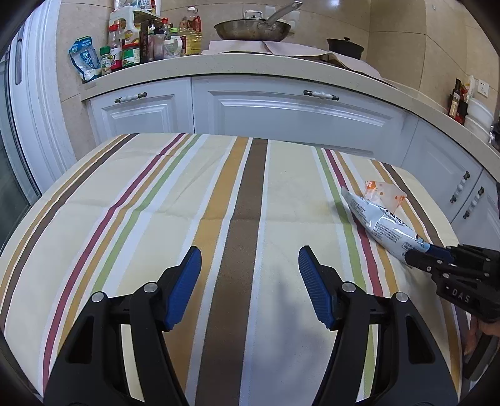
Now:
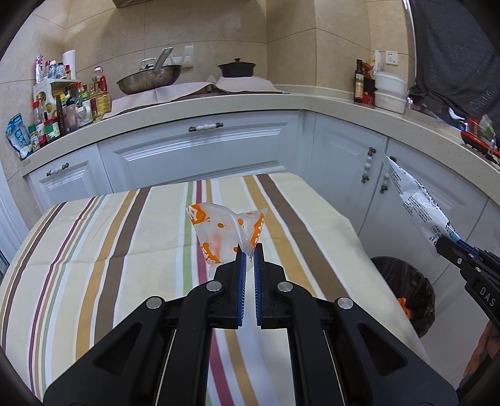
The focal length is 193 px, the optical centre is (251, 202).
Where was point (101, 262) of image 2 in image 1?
[212, 222]
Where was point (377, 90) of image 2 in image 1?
[468, 114]
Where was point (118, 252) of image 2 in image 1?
[243, 212]
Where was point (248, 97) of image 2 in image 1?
[367, 80]
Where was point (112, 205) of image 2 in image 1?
[215, 148]
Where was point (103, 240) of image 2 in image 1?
[211, 189]
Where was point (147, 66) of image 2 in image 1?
[253, 17]
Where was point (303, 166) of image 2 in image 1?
hidden
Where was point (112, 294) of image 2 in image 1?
[240, 278]
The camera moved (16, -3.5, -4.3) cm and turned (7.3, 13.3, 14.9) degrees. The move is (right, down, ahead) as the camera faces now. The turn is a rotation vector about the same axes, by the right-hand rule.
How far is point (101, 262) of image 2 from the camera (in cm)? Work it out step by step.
Match in image 1: (212, 222)
Lens distortion: too large to triangulate
Depth ≈ 22.4 cm
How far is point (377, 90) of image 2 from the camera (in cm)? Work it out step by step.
Match in image 1: (468, 114)
Lens distortion: too large to triangulate
Depth ≈ 69.0 cm
